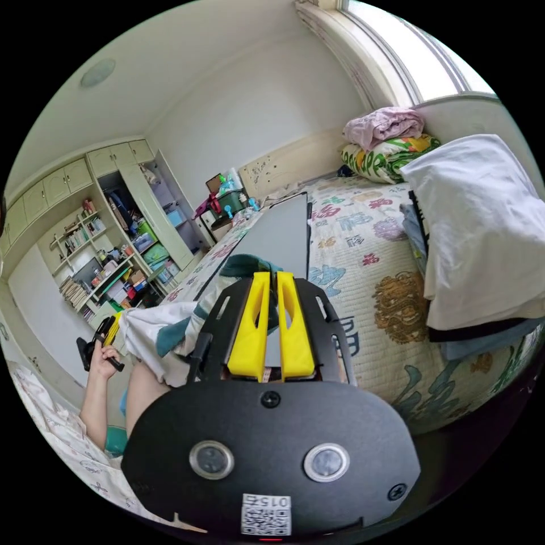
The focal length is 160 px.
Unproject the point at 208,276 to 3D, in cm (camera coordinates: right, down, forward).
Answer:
(-47.0, -0.3, 116.0)

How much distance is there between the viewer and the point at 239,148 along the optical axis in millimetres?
2734

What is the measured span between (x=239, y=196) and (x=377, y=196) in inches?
114.76

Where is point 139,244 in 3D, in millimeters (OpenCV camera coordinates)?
(-3103, -777, 3026)

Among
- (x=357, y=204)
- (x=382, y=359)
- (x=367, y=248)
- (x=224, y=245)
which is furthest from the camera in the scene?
(x=224, y=245)

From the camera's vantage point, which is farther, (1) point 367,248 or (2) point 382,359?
(1) point 367,248

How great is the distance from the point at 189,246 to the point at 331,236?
4.594 meters

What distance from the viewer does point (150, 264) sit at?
325.0 cm

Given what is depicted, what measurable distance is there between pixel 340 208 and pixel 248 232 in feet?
3.126

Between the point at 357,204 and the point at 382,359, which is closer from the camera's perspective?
the point at 382,359

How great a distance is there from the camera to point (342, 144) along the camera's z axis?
2.167 meters

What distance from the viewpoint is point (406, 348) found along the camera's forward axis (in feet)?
0.914

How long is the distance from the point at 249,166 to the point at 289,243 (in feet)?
9.832

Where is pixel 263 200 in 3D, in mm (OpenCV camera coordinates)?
(-130, -1428, 2802)

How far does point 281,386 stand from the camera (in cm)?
4.8

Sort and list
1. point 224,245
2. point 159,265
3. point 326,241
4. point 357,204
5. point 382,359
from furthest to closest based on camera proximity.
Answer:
point 159,265 → point 224,245 → point 357,204 → point 326,241 → point 382,359

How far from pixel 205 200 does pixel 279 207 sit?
2.285 metres

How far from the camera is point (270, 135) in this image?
2448 millimetres

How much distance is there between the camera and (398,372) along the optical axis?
0.253m

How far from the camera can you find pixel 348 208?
107.8 centimetres

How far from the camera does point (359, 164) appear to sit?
1530 mm

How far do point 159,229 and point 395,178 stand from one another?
464.1 centimetres

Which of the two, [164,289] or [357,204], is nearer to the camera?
[357,204]
